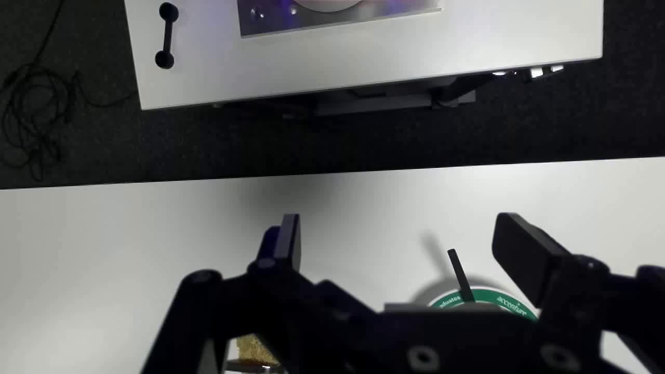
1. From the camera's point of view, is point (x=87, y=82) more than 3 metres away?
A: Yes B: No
B
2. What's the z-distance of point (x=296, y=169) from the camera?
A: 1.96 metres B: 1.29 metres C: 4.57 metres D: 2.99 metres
B
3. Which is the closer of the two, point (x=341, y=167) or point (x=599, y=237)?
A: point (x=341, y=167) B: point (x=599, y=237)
B
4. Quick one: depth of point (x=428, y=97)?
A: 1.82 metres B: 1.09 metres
B
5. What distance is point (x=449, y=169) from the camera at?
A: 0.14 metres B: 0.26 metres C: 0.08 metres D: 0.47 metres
D
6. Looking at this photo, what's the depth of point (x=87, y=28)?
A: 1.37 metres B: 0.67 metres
A
